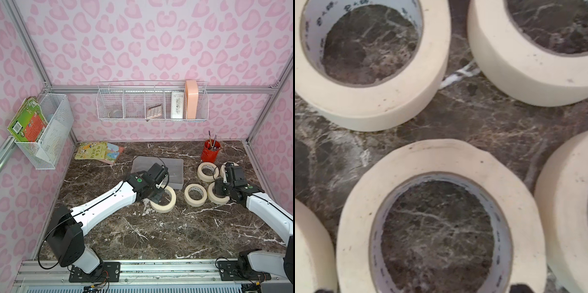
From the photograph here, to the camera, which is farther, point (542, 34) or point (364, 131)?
point (542, 34)

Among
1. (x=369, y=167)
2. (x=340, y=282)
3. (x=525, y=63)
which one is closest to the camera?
(x=340, y=282)

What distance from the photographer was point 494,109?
21.2 centimetres

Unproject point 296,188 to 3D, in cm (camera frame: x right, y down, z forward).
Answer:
(-10.5, 2.8, 19.4)

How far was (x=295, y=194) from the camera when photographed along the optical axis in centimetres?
19.4

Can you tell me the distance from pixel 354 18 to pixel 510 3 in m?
0.123

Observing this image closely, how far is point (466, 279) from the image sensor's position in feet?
0.628

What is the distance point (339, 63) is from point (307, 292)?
0.148 metres

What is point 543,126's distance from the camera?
21.2 centimetres

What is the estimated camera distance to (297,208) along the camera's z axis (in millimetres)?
171

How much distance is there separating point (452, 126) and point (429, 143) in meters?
0.044

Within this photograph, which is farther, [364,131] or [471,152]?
[364,131]

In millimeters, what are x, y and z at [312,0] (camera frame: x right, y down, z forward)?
(-87, -91, 182)

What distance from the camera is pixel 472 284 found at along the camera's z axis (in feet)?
0.627

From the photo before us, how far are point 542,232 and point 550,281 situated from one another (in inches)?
1.99

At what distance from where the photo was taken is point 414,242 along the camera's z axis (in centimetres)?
19.3

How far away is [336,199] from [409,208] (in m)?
0.052

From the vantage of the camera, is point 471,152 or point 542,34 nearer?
point 471,152

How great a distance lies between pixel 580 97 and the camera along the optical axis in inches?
7.73

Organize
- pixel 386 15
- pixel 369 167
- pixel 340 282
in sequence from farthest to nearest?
pixel 386 15 → pixel 369 167 → pixel 340 282

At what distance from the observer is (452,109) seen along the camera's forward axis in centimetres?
21.0

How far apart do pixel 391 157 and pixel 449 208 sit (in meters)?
0.059

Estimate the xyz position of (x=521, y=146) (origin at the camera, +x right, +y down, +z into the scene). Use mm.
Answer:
(56, 0, 209)
